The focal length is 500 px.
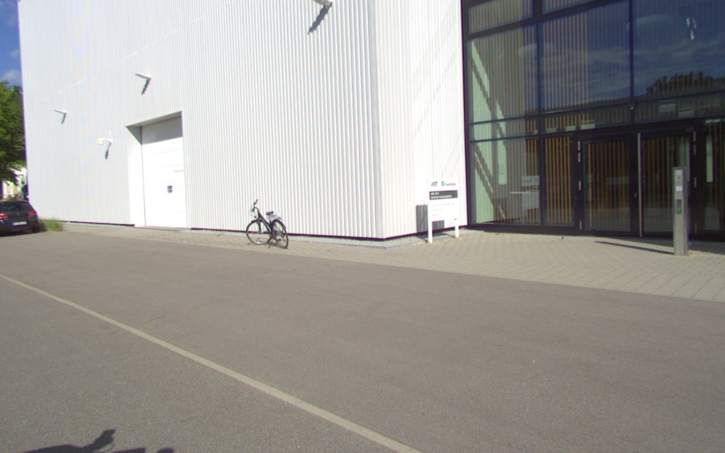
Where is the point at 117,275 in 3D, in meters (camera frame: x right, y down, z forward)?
(-4.88, 0.95, 9.69)

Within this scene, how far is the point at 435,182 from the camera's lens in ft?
39.4

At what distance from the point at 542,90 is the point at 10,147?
50.3 meters

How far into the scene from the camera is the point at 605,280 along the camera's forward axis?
7258mm

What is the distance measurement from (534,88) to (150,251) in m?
10.9

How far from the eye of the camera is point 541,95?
12978 mm

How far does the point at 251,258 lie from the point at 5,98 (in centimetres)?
4728

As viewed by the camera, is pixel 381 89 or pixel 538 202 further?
pixel 538 202

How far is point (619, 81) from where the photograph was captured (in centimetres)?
1191

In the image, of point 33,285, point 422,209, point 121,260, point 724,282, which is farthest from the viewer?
point 422,209

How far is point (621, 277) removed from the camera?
24.5 feet

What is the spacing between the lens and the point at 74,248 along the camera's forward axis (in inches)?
591

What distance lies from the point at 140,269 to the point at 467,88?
991cm

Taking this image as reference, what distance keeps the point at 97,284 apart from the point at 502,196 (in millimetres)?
11967

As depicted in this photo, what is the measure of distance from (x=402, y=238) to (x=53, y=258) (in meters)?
9.29

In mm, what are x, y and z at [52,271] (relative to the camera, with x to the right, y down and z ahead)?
(-6820, 982, 10619)

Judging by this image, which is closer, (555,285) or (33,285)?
(555,285)

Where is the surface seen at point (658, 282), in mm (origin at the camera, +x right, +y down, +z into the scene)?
(3913, 706, 7032)

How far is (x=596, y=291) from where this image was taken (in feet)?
21.9

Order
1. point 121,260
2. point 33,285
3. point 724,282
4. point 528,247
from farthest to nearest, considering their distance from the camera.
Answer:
point 121,260
point 528,247
point 33,285
point 724,282

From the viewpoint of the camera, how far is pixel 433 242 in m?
12.0

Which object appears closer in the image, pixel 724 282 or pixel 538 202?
pixel 724 282

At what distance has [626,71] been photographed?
11706mm
